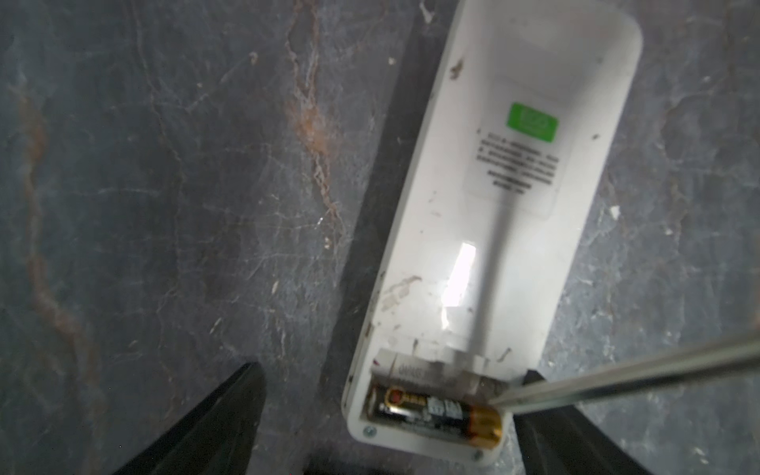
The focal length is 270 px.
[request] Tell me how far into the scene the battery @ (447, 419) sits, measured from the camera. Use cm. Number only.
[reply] 8
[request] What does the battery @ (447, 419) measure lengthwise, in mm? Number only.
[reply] 43
